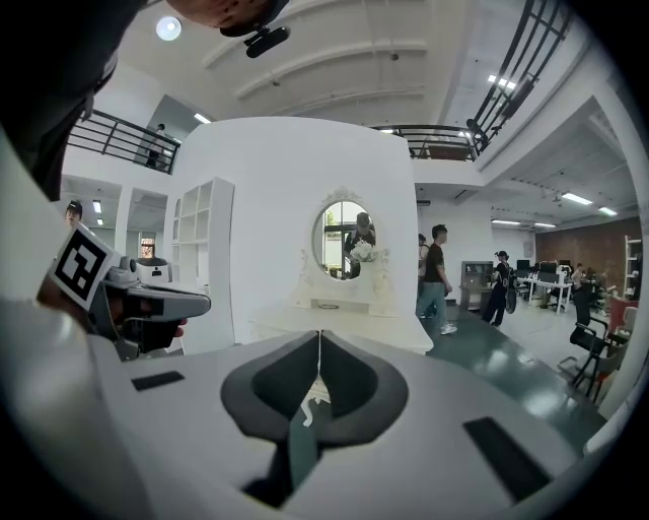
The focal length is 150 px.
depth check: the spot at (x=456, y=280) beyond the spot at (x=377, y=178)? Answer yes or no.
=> Yes
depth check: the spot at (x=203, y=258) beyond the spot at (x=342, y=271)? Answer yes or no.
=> Yes
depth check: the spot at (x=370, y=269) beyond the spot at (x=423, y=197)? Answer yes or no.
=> No
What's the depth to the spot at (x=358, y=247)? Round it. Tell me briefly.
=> It's about 83 centimetres away.
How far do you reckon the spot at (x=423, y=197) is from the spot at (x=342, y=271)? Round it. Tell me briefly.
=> Just about 288 centimetres.
